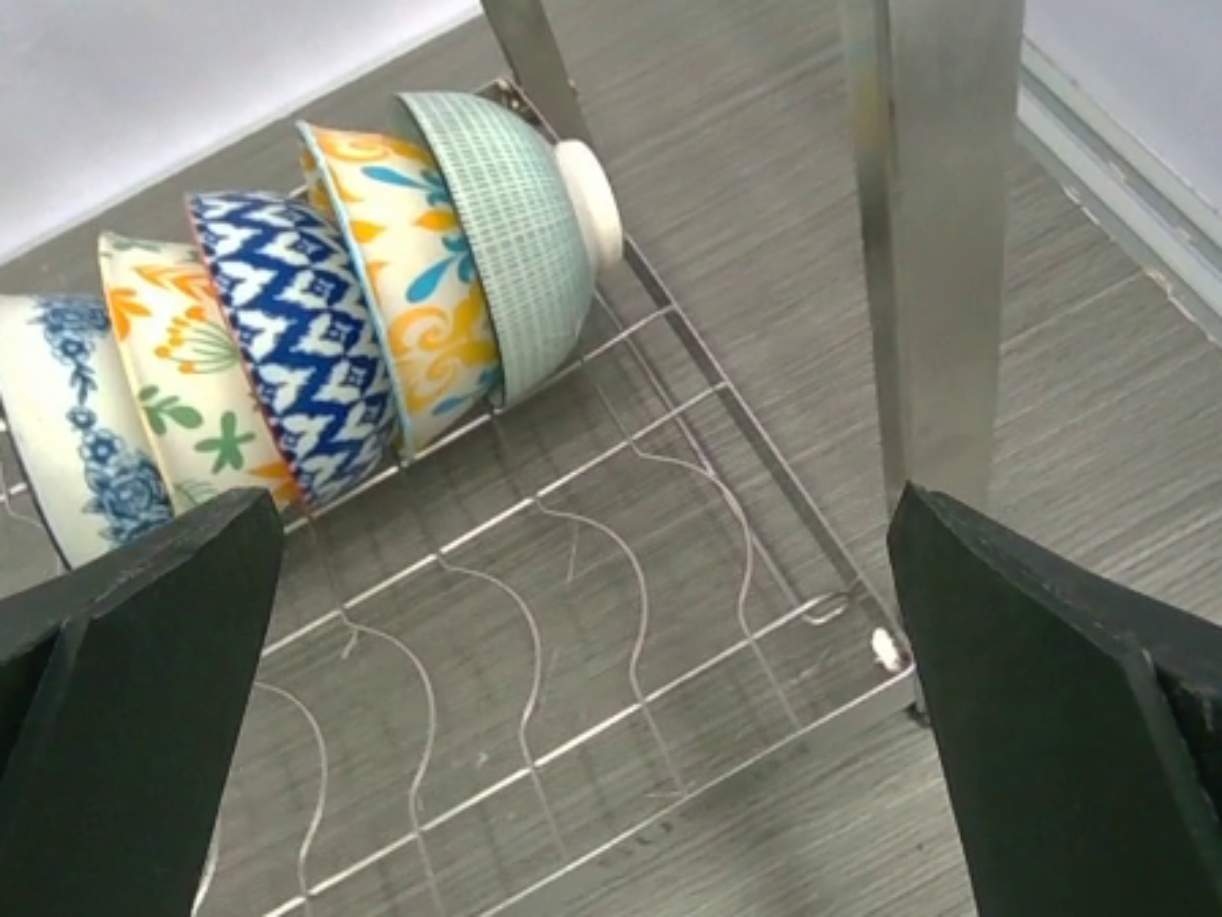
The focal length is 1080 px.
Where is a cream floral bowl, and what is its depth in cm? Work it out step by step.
Location: (214, 443)
Edge pixels: (135, 394), (238, 351)
Size in pixels = sqrt((238 - 135)^2 + (394 - 351)^2) = 112 px
Actual size: about 3.2 cm
Distance = focal length * actual size / size in pixels = 1080 * 3.2 / 112 = 30.9 cm
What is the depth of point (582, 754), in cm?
35.5
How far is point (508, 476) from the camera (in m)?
0.420
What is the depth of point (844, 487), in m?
0.379
